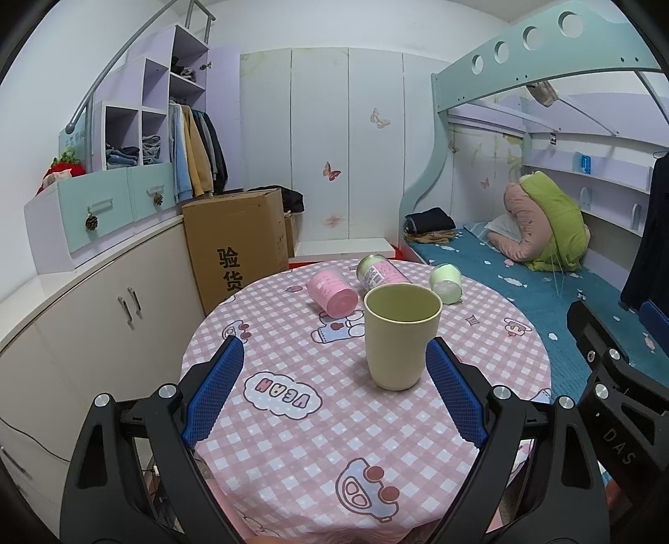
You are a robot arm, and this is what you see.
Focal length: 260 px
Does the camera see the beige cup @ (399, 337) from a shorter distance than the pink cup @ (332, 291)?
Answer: yes
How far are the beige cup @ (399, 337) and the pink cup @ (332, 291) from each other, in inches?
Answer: 7.0in
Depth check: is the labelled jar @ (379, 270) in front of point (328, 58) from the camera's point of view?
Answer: yes
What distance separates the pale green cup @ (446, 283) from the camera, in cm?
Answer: 40.6cm
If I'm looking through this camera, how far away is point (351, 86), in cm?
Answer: 141.8cm
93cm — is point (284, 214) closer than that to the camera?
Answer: no
